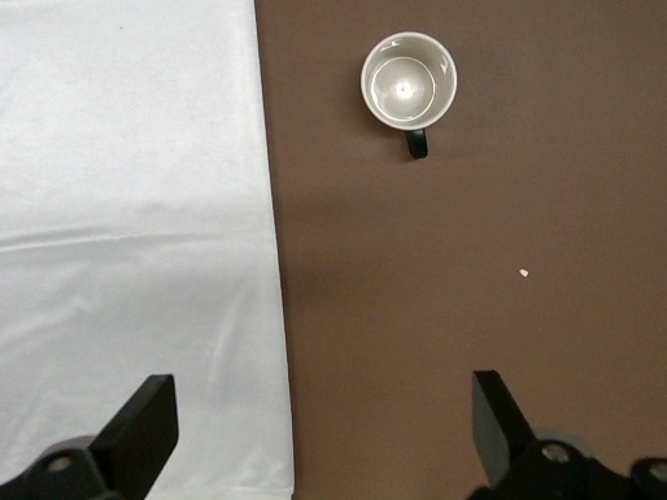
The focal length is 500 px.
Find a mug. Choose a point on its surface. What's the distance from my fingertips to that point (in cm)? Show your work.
Where the fingertips would meet: pixel (325, 379), depth ~ 16.4 cm
Mug: pixel (409, 72), depth ~ 57.3 cm
Ahead = object depth - fingertip depth = 57.3 - 16.4 = 40.9 cm
Right of the fingertips ~ 6.8 cm
Down from the fingertips ~ -20.2 cm
Distance = sqrt(ahead**2 + right**2 + down**2) = sqrt(40.9**2 + 6.8**2 + (-20.2)**2) = 46.1 cm
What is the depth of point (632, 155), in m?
0.577
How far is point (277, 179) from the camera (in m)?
0.595
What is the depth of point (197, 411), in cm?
63.0
